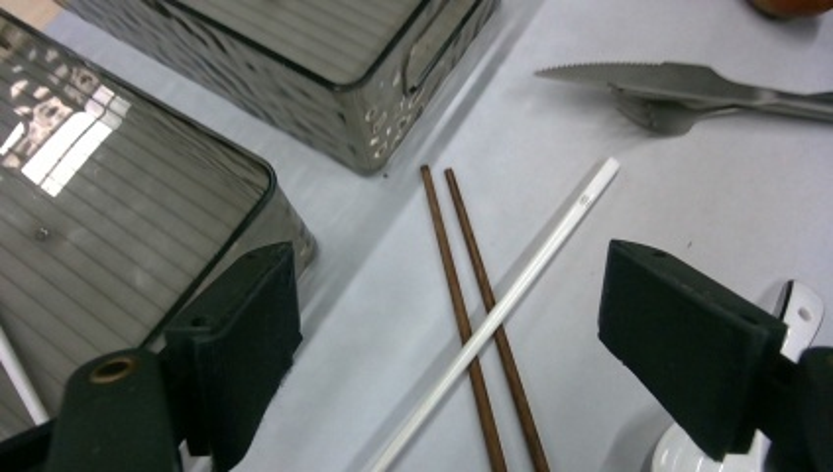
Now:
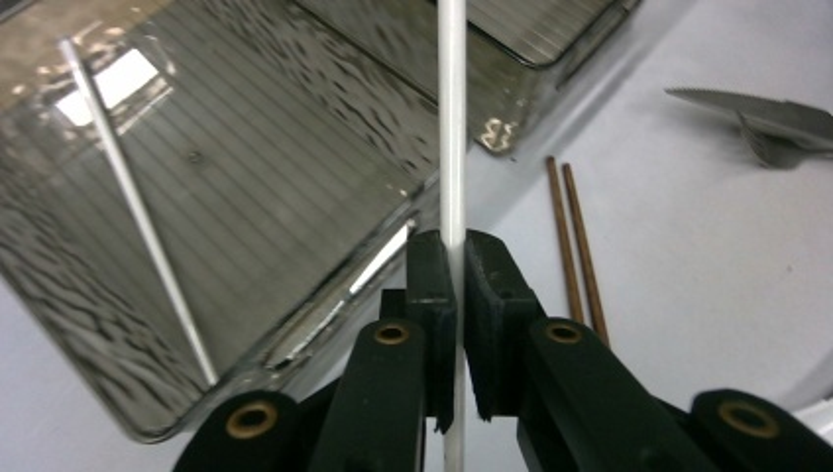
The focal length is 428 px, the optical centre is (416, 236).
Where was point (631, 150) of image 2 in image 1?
[512, 142]
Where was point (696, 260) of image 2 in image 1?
[591, 252]
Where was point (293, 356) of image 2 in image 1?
hidden
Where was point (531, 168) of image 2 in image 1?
[406, 181]
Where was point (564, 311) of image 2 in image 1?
[454, 334]
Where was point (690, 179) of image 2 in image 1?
[578, 163]
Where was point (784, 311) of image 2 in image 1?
hidden
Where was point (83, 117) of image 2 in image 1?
out of view
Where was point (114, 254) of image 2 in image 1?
out of view
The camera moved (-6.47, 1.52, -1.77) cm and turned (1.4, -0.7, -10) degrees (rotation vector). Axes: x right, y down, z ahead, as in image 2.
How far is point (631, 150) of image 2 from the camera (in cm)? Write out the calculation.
Match in image 1: (512, 142)
Lens distortion: small
Without the rotation = (512, 142) rotated by (-1.4, 0.7, 10) degrees = (531, 171)
Disparity in x = 531 - 631 = -100 px
Pixels from centre = 531 - 416 = 115 px
Depth = (focal length * move right - pixels from centre * move ahead) / disparity = (428 * (-6.47) - 115 * (-1.77)) / (-100) = (-2769.16 - (-203.55)) / (-100) = -2565.61 / (-100) = 25.7 cm
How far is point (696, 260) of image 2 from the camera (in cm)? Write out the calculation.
Match in image 1: (591, 252)
Lens distortion: small
Without the rotation = (591, 252) rotated by (-1.4, 0.7, 10) degrees = (591, 293)
Disparity in x = 591 - 696 = -105 px
Pixels from centre = 591 - 416 = 175 px
Depth = (focal length * move right - pixels from centre * move ahead) / disparity = (428 * (-6.47) - 175 * (-1.77)) / (-105) = (-2769.16 - (-309.75)) / (-105) = -2459.41 / (-105) = 23.4 cm
